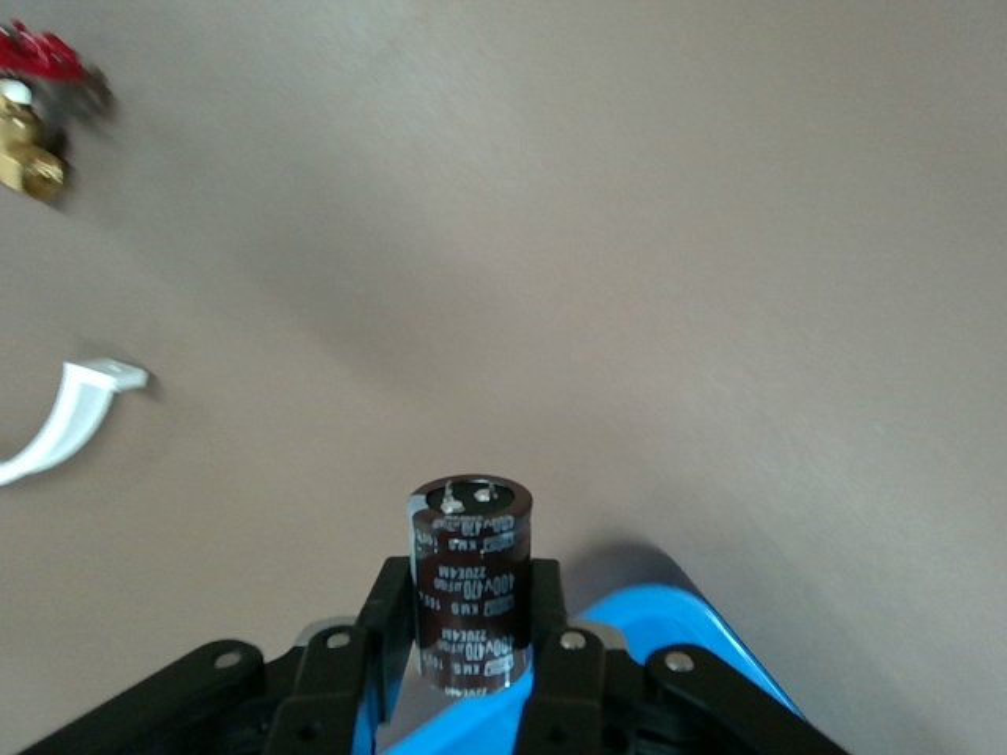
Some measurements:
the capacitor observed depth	142 millimetres
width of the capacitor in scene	28 millimetres
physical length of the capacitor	54 millimetres
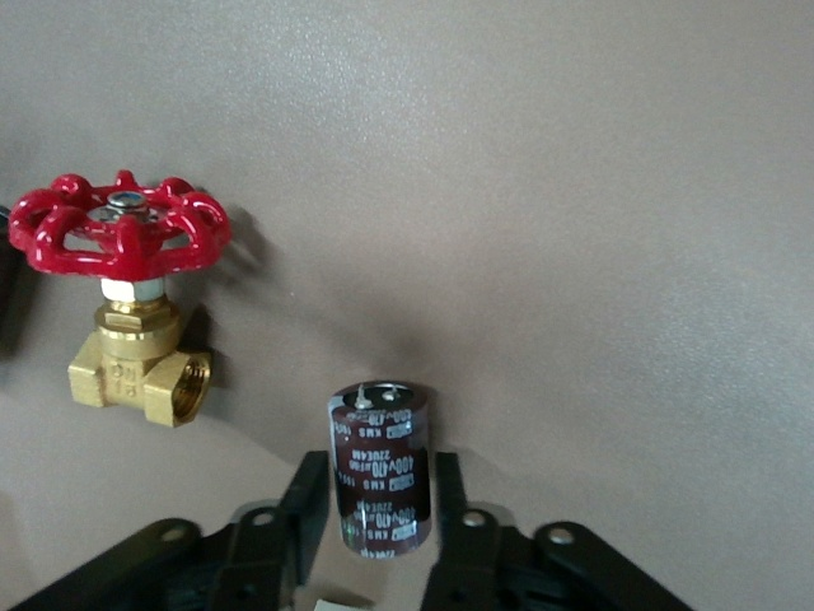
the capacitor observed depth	140 millimetres
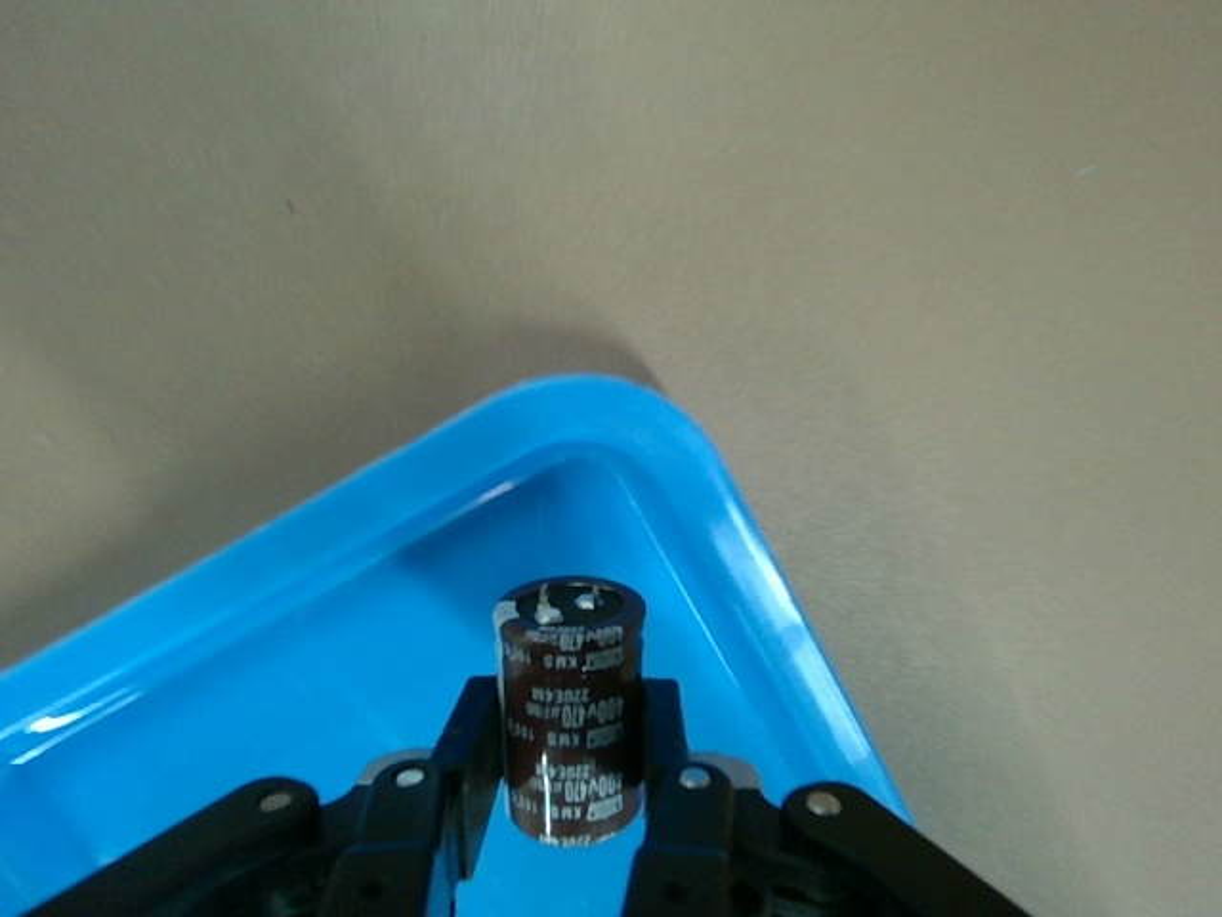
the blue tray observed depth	161 millimetres
